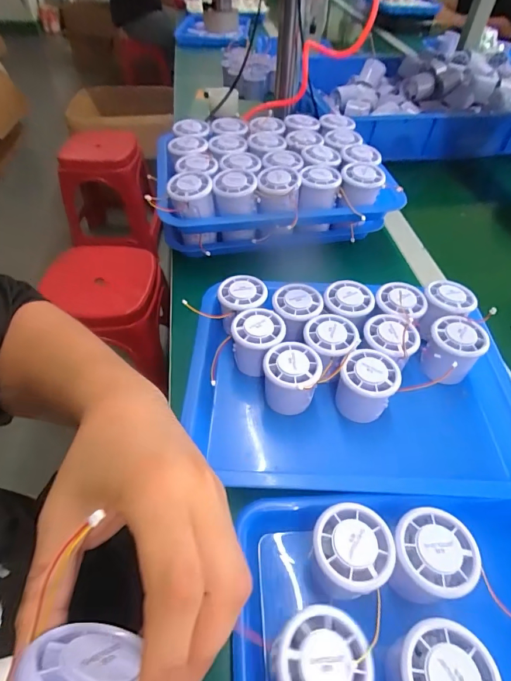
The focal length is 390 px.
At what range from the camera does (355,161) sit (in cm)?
53.2

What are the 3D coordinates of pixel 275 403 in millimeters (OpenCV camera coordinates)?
(20, 66, 412)

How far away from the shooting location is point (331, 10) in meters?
1.814

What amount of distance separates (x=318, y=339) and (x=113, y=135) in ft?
5.120

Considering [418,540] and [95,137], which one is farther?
[95,137]

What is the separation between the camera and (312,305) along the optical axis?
1.434 feet

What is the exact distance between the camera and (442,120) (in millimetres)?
741

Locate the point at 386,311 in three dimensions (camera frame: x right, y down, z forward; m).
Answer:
(0.145, -0.033, 0.436)

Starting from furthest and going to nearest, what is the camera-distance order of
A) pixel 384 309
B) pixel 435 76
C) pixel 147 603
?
pixel 435 76 > pixel 384 309 > pixel 147 603

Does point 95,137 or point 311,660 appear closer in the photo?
point 311,660

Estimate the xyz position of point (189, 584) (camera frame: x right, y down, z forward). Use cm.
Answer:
(-2.4, 8.9, 14.4)

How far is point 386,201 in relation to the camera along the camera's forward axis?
518 millimetres

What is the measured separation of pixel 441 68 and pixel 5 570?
1172 mm

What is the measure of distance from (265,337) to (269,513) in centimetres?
16.8

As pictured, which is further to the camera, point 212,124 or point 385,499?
point 212,124

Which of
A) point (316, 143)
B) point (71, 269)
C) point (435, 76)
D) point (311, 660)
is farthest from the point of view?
point (71, 269)

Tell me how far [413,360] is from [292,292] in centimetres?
15.5

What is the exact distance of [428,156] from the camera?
0.814m

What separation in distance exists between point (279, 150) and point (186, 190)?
16.3 cm

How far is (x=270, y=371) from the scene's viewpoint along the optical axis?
379 mm

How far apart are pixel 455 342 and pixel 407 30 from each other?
168.4 centimetres

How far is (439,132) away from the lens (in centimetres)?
76.5

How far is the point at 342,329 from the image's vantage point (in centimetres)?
41.3
